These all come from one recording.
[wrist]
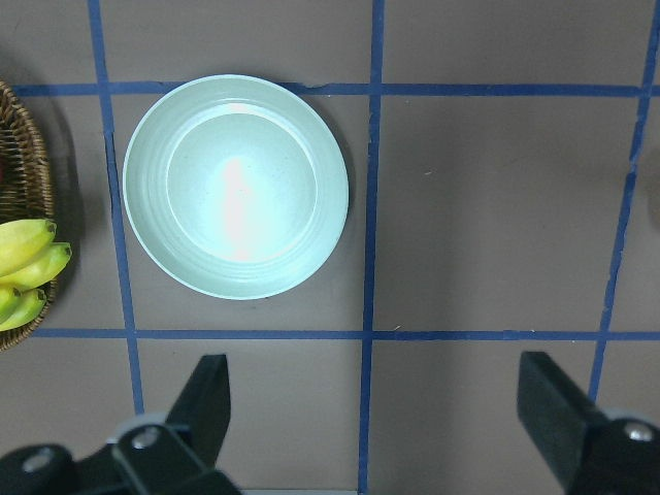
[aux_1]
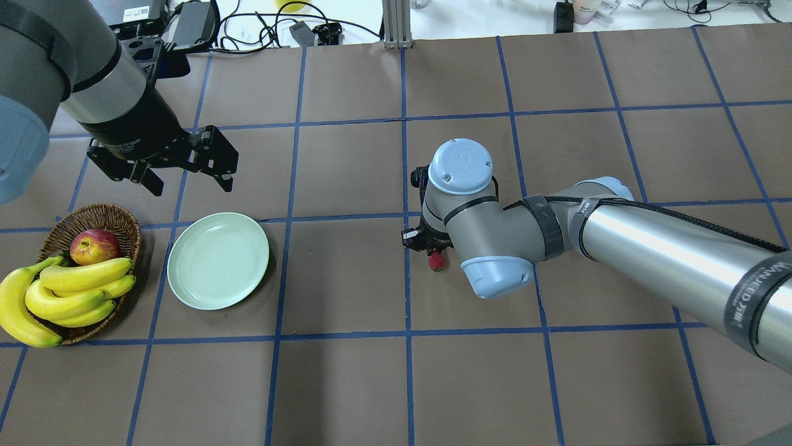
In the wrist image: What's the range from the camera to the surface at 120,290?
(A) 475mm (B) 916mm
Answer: A
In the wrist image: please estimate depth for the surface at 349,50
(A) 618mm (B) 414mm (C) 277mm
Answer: B
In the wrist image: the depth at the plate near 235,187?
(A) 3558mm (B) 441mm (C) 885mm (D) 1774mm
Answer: B
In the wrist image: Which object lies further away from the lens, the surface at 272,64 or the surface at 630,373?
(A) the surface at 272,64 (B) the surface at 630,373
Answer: B
